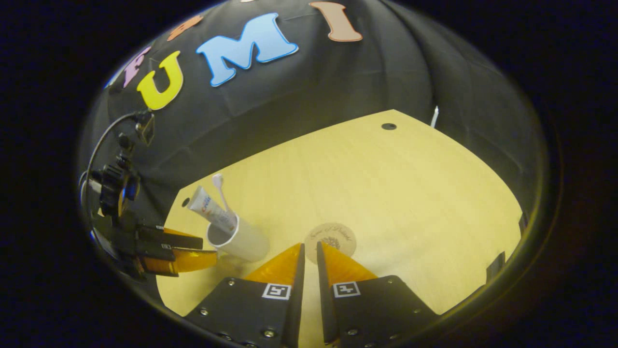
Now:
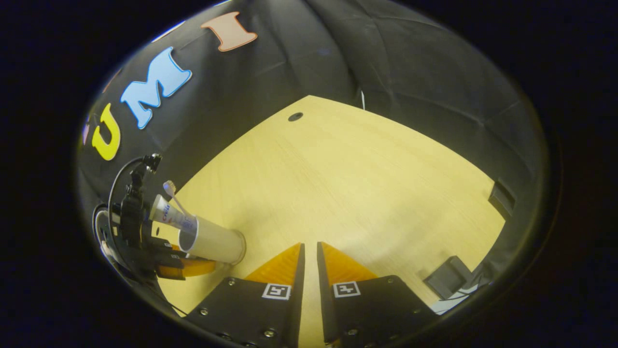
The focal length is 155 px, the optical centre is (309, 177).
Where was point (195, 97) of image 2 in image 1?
[293, 73]
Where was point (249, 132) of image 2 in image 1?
[333, 126]
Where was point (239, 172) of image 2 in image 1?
[329, 161]
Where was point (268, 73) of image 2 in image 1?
[366, 77]
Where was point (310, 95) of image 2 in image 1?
[394, 109]
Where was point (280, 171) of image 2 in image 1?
[384, 169]
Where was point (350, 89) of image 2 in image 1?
[429, 114]
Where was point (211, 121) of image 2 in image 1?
[300, 103]
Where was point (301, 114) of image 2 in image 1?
[394, 125]
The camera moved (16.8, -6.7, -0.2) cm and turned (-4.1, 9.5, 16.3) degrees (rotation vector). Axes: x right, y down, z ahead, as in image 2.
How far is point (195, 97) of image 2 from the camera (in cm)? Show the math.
Match in image 1: (293, 73)
Lens distortion: too large to triangulate
Depth ≈ 36.4 cm
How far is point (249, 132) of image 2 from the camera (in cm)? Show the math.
Match in image 1: (333, 126)
Lens distortion: too large to triangulate
Depth ≈ 56.2 cm
